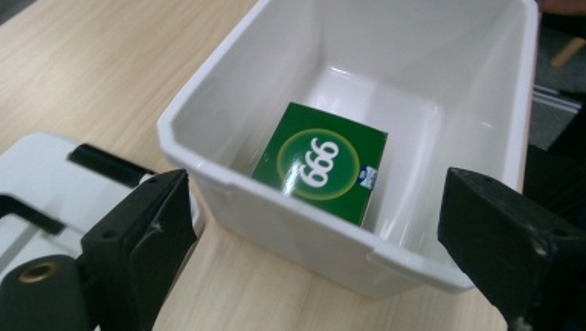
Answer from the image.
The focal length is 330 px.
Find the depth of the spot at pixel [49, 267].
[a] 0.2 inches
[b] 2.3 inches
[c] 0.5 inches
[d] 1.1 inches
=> [b] 2.3 inches
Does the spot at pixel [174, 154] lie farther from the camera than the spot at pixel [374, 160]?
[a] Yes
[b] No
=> [b] No
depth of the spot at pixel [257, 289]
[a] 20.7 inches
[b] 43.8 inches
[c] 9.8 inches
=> [c] 9.8 inches
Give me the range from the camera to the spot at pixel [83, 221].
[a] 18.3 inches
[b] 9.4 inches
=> [b] 9.4 inches
